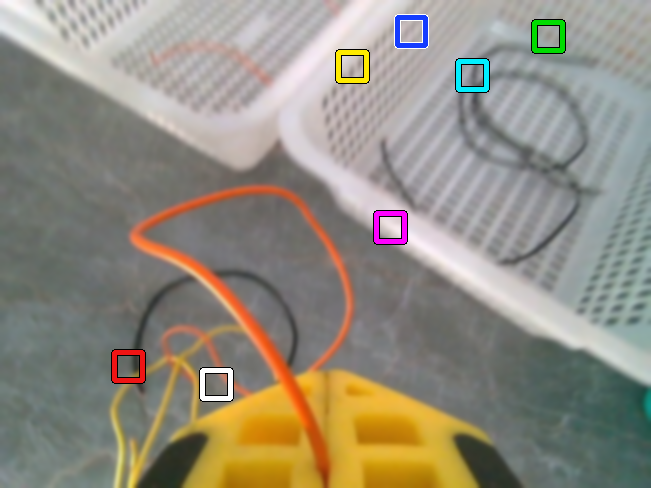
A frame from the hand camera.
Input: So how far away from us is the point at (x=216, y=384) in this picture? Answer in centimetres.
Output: 26.7
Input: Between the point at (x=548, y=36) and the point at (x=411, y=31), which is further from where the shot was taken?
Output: point at (x=548, y=36)
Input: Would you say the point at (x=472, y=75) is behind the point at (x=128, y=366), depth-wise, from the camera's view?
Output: Yes
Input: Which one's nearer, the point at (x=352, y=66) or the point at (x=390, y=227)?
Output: point at (x=390, y=227)
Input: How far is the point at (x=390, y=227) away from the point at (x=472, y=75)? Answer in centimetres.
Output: 25.4
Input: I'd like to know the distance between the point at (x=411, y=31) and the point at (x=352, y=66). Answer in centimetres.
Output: 8.2
